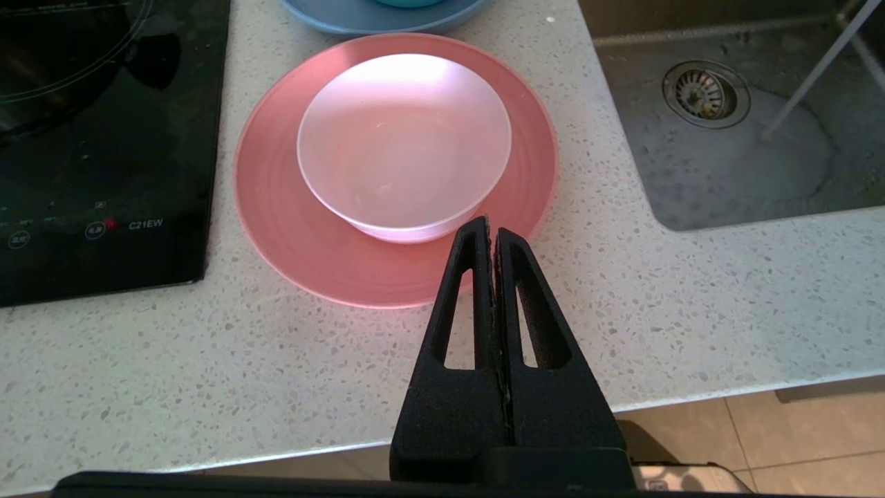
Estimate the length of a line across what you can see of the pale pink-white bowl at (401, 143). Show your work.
True span ≈ 11.3 cm
Edge pixels: (343, 218), (464, 66)
Span in the image = √((464 − 343)² + (218 − 66)²) = 194 px
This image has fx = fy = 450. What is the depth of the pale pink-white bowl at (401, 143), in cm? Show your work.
Depth = focal length × true span ÷ span in the image = 450 × 11.3 ÷ 194 = 26.2 cm
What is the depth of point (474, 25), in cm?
35.1
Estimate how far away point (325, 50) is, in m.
0.31
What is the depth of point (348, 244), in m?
0.26
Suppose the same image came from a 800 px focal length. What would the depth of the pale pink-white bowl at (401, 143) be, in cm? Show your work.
Depth = focal length × true span ÷ span in the image = 800 × 11.3 ÷ 194 = 46.6 cm
